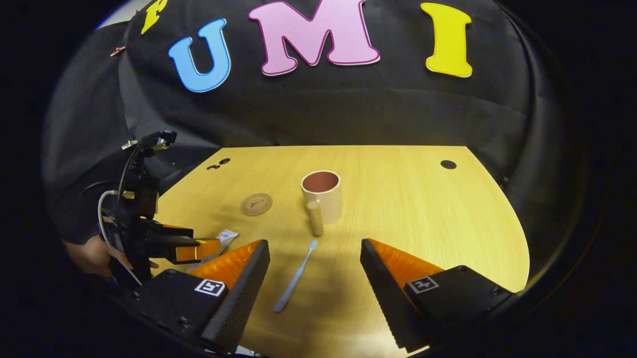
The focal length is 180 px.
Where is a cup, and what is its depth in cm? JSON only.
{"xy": [322, 182], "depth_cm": 40.9}
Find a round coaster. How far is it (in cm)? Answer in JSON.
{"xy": [256, 205], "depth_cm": 47.6}
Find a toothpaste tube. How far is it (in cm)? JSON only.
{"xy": [228, 234], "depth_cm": 37.9}
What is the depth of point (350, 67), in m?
0.493
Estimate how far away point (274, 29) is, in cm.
42.8
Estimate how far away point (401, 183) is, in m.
0.454
